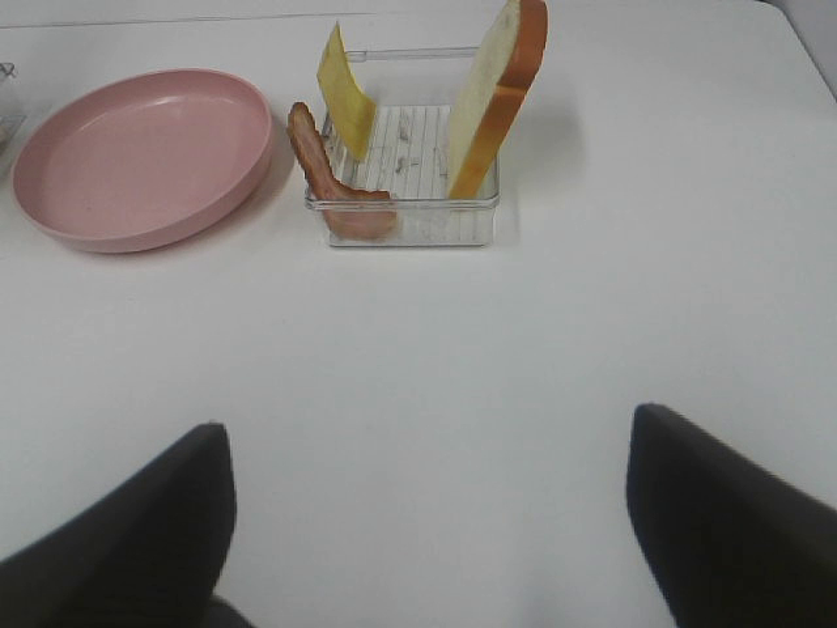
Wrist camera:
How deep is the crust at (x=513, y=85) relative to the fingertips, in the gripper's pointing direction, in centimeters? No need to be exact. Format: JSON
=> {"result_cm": 33}
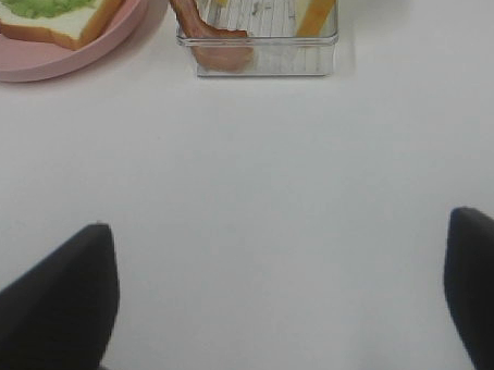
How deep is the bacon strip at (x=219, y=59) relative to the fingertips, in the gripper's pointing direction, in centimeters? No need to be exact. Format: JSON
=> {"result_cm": 35}
